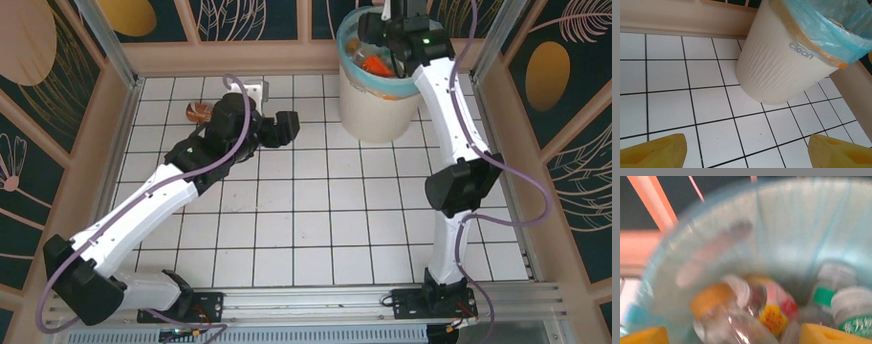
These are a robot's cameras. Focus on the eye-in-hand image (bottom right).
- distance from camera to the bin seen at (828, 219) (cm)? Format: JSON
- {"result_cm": 22.7}
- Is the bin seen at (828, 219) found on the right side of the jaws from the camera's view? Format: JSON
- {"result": true}
